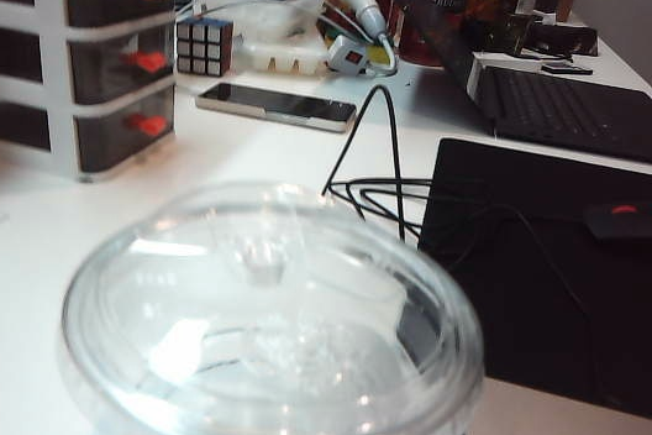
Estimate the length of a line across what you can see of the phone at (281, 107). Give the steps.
True span ≈ 16.2 cm
Edges: (202, 94), (352, 119)
Span in pixels = sqrt((352 - 202)^2 + (119 - 94)^2) = 152 px
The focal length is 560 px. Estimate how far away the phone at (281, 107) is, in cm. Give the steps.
Distance = focal length * true span / span in pixels = 560 * 16.2 / 152 = 59.7 cm
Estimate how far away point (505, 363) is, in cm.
26.8
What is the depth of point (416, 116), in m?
0.631
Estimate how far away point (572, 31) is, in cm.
109.0
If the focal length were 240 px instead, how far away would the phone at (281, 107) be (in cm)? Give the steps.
Distance = focal length * true span / span in pixels = 240 * 16.2 / 152 = 25.6 cm
